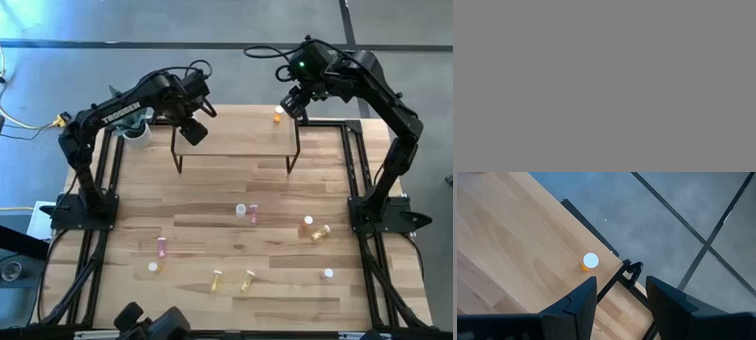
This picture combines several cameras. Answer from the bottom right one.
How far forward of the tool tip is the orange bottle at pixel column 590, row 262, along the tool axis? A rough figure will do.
About 6 inches, forward only.
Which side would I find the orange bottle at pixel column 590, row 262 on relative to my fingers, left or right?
Hmm, left.
